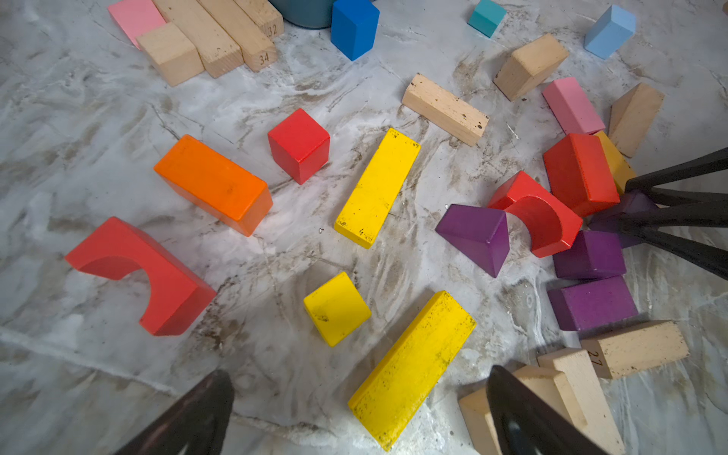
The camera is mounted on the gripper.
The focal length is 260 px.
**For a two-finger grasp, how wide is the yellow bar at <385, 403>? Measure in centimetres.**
3.2

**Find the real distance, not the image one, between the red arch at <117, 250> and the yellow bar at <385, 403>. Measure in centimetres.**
15.8

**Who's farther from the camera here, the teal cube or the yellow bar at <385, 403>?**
teal cube

